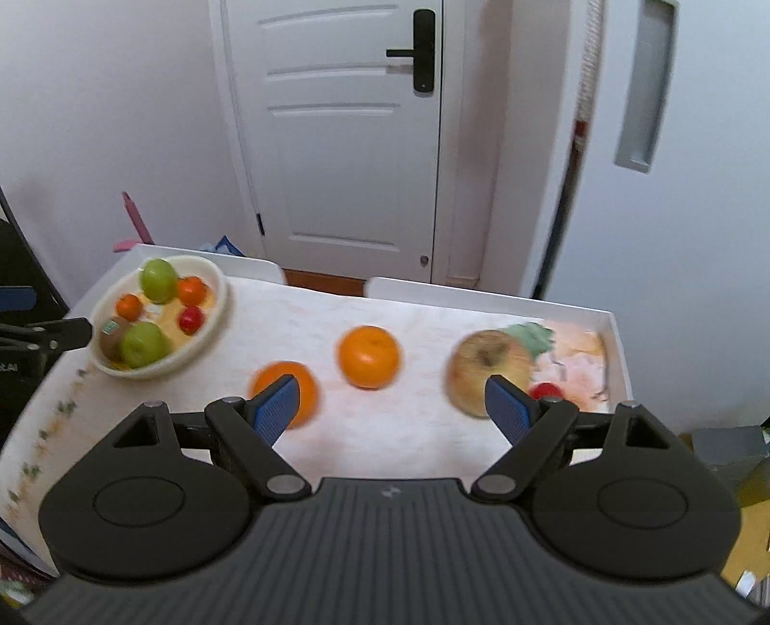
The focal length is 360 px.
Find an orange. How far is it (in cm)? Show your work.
Position in the image: (367, 352)
Edge pixels: (338, 357), (400, 357)
Span in pixels = 400 - 338 = 62 px
Physical span: about 5.5 cm
Distance = focal length * physical span / span in pixels = 360 * 5.5 / 62 = 31.9 cm
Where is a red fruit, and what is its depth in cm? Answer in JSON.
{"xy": [191, 318], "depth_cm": 35.7}
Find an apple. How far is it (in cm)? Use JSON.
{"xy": [145, 343], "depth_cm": 30.2}
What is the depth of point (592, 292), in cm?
41.7
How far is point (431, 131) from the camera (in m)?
1.08
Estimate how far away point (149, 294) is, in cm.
38.4
